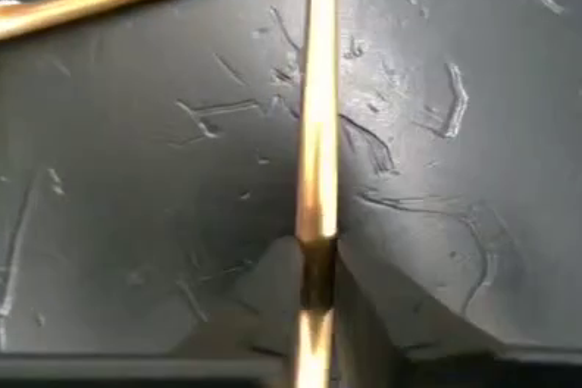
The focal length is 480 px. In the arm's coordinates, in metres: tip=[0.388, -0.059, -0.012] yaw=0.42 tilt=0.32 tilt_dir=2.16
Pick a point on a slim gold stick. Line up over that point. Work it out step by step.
Slim gold stick: at (313, 190)
Where the gripper would land: (308, 258)
Gap right in the image ≈ 0.000 m
Gap up in the image ≈ 0.017 m
Image right, in the arm's axes = (cos(yaw), sin(yaw)) = (cos(0.42), sin(0.42)) = (0.913, 0.408)
Image up, in the arm's axes = (-sin(yaw), cos(yaw)) = (-0.408, 0.913)
Move = gap right × image right + gap up × image up = 0.000 × (0.913, 0.408) + 0.017 × (-0.408, 0.913) = (-0.007, 0.016) m
Goal = tip + move = (0.388, -0.059) + (-0.007, 0.016) = (0.381, -0.043) m
Length of the move = √((-0.007)² + 0.016²) = 0.017 m
Lined up to begin with (within 0.02 m)? 0.017 < 0.02, so yes
